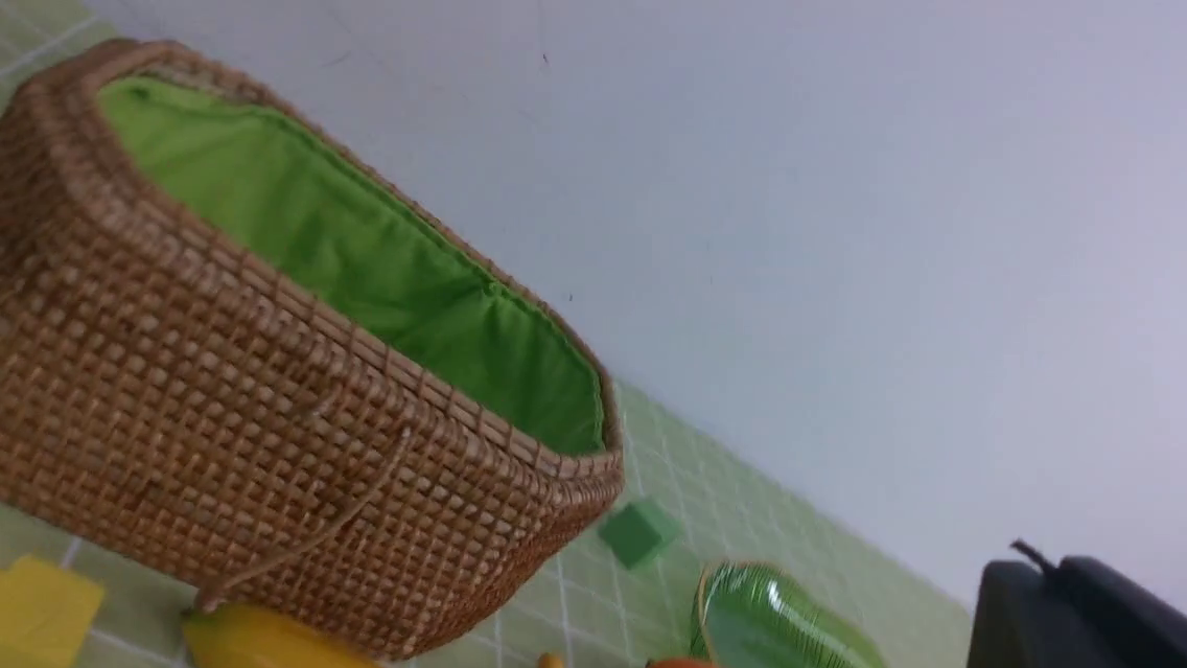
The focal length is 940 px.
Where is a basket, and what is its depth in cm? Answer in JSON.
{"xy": [262, 418], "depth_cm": 32.4}
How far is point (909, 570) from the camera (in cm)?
106.7
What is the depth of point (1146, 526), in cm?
107.2
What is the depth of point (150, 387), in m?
0.312
